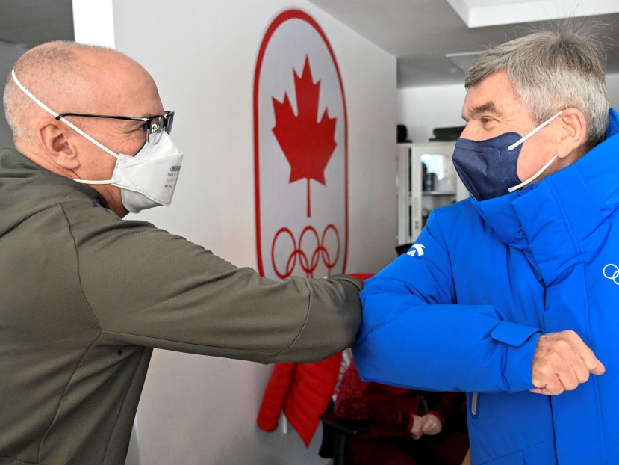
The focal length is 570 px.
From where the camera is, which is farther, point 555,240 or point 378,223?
point 378,223

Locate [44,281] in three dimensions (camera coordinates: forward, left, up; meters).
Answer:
(0.92, 0.42, -0.08)

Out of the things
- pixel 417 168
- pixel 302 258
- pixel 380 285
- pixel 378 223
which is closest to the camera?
pixel 380 285

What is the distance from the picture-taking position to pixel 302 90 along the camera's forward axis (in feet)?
10.0

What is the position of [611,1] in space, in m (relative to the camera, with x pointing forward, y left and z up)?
(3.47, -1.86, 1.42)

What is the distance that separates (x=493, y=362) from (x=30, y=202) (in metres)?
0.81

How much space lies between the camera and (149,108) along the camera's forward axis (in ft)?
3.89

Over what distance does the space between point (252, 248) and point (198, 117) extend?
0.68 meters

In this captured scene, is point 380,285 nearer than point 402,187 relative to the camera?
Yes

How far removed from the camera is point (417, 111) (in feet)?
21.3

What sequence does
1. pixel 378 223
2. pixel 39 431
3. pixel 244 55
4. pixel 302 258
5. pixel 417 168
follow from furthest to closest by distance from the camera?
pixel 417 168
pixel 378 223
pixel 302 258
pixel 244 55
pixel 39 431

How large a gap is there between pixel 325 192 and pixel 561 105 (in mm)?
2266

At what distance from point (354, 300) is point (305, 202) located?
1.99m

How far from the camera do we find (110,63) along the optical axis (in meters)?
1.11

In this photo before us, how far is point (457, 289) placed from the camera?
4.02 feet

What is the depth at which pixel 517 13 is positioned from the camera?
371cm

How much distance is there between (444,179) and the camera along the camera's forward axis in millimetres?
5775

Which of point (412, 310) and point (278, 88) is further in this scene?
point (278, 88)

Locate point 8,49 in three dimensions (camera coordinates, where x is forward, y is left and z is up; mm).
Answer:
(3721, 1913, 1162)

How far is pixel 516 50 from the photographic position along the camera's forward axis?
1.17m

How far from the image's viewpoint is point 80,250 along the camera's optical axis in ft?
3.03

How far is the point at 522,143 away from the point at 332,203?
2336 mm

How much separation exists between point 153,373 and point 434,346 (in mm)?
1302
